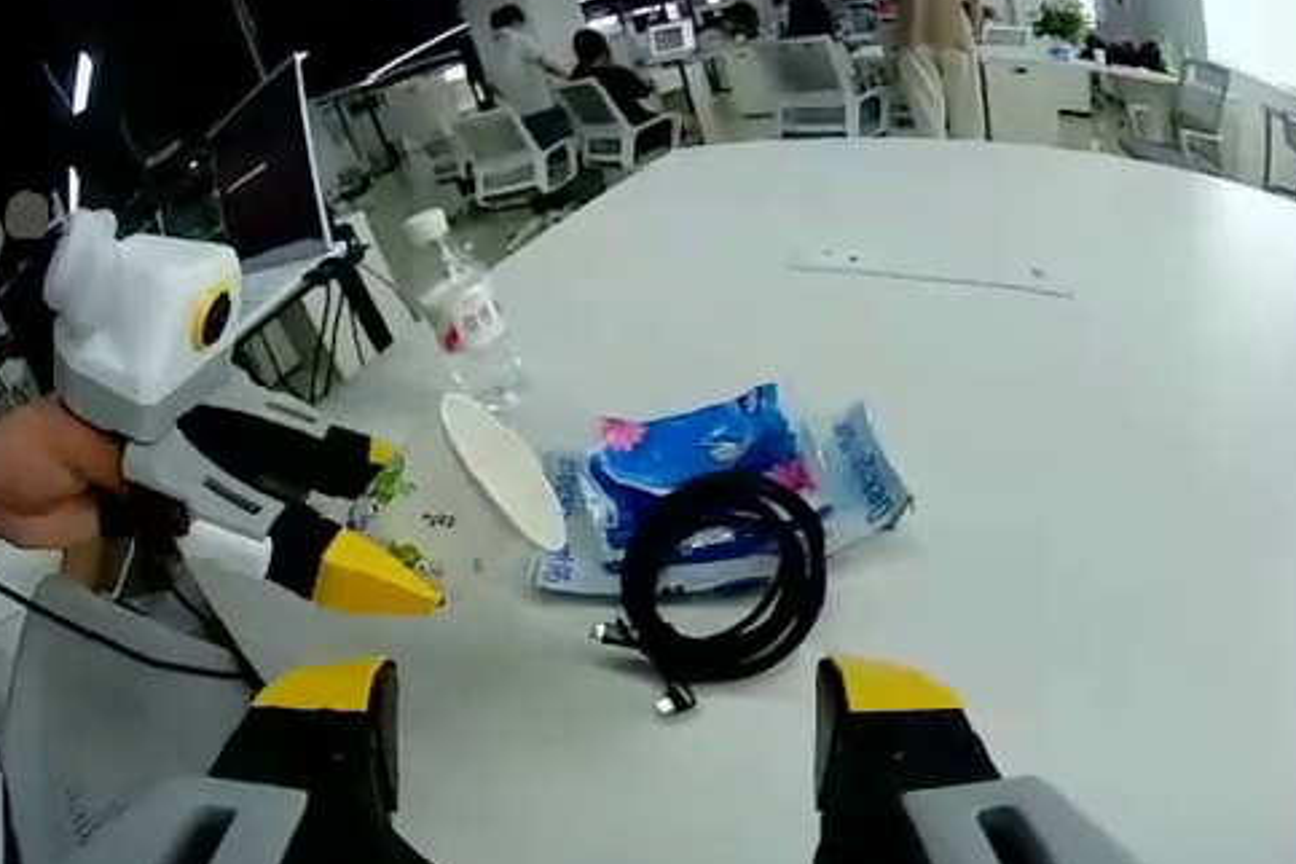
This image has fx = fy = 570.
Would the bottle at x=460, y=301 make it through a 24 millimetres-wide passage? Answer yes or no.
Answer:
No
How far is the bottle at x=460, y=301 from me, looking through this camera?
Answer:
42 centimetres
